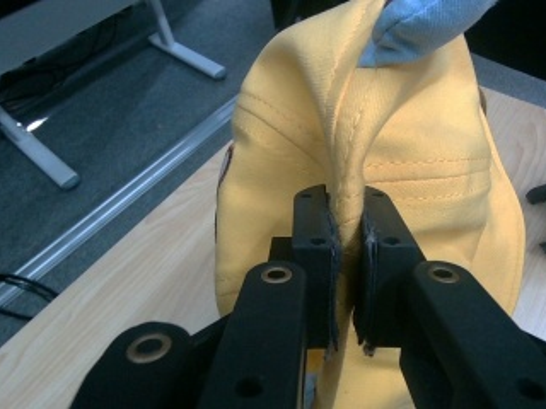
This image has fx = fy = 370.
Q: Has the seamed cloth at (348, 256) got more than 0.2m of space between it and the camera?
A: no
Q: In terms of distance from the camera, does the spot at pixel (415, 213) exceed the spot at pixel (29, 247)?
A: no
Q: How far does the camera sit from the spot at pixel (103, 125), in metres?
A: approximately 1.540m
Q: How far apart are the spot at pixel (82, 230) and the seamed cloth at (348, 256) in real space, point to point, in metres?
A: approximately 1.324m
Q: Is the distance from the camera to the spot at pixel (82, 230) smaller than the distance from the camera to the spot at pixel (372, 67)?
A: no
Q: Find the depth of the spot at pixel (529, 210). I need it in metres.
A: approximately 0.428m
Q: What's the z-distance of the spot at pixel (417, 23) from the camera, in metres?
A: approximately 0.086m
